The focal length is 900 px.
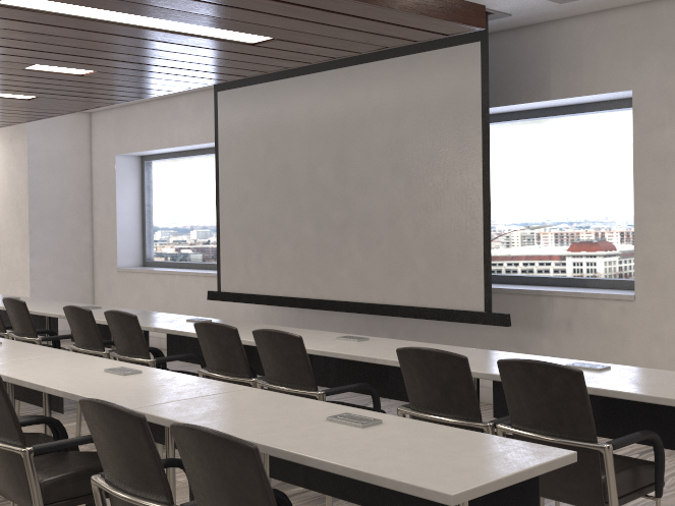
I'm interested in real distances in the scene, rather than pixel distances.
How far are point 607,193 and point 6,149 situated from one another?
789 cm

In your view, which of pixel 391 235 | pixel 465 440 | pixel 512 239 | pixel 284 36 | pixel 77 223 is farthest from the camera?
pixel 77 223

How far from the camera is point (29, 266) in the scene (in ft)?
36.6

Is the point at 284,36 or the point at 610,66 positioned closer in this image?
the point at 284,36

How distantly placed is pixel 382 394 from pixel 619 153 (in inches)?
113

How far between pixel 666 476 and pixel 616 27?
3077 mm

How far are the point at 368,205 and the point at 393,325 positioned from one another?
127 cm

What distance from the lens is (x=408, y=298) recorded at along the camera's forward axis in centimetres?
697

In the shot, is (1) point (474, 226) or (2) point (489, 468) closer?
(2) point (489, 468)

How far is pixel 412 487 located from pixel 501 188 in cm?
549

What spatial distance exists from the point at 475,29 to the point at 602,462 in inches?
91.5

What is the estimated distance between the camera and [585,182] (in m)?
7.01

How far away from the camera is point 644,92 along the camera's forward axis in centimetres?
618

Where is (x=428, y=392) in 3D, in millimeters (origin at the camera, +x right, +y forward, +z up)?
(381, 3821, -587)

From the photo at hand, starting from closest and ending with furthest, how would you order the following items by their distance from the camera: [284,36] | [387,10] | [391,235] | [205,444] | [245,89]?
[205,444], [387,10], [284,36], [391,235], [245,89]

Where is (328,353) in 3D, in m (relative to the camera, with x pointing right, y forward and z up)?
(-0.05, 4.77, -0.53)

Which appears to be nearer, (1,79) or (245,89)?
(1,79)

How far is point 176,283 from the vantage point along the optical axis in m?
10.4

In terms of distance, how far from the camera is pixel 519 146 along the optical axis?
744 cm

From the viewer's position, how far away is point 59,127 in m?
11.4

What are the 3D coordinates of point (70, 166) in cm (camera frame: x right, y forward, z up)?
(-342, 1151, 111)

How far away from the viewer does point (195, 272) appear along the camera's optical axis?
33.1 feet

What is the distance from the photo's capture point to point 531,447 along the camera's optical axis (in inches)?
107
